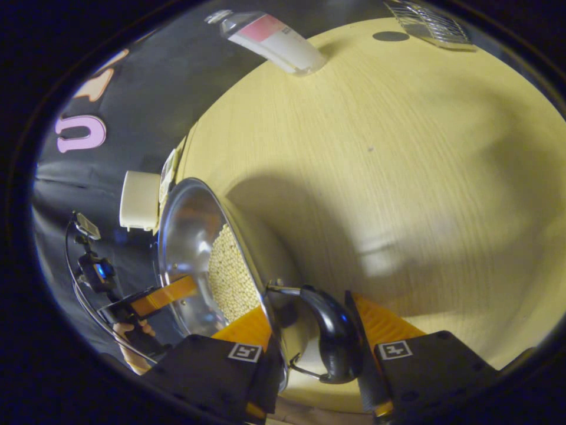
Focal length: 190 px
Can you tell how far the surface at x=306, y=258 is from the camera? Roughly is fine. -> 18 cm
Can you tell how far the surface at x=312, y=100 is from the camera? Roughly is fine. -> 19 cm
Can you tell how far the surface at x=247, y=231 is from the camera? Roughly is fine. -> 13 cm
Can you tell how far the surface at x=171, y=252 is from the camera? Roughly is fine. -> 29 cm
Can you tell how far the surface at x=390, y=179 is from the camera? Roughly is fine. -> 13 cm
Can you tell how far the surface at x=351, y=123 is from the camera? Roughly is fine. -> 16 cm
